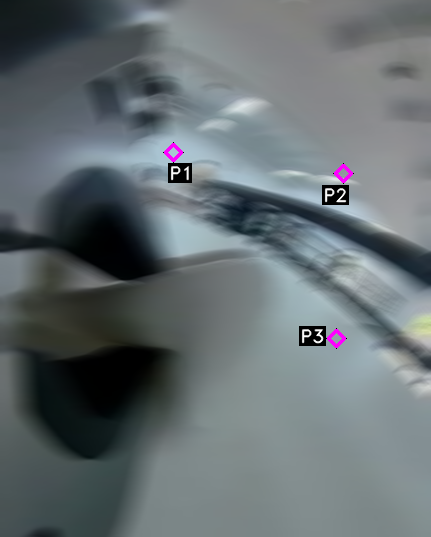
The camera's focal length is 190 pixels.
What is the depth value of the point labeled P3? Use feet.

0.9 feet

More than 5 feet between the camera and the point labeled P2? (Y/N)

Y

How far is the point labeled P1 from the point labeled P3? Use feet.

29.9 feet

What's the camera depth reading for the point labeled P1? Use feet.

25.3 feet

